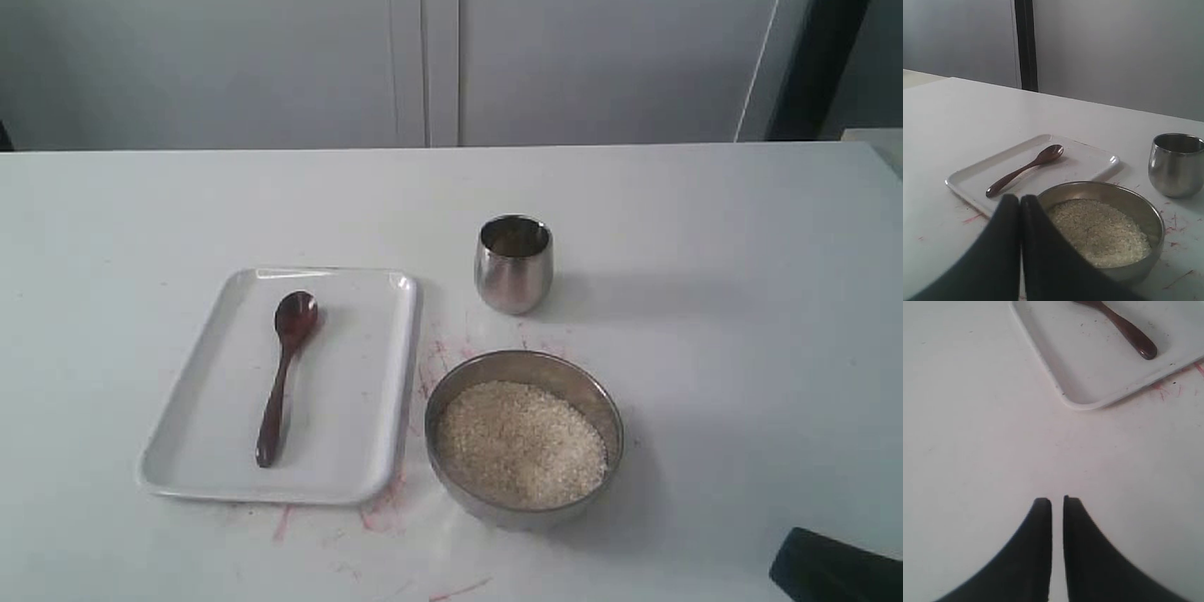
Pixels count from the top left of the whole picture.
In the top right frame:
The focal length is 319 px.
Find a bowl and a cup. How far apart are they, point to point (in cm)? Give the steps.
Bowl: pixel (1146, 214), depth ≈ 34.3 cm
Cup: pixel (1178, 163), depth ≈ 43.6 cm
Gap in the image plane ≈ 9.2 cm
Depth gap = 43.6 − 34.3 = 9.3 cm
Total distance = √(gap in the image plane² + depth gap²) = √(9.2² + 9.3²) = 13.1 cm
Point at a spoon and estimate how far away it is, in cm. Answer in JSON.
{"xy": [1027, 167], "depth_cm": 55.1}
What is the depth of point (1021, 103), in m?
0.960
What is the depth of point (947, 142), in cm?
71.5
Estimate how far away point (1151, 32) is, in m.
1.144
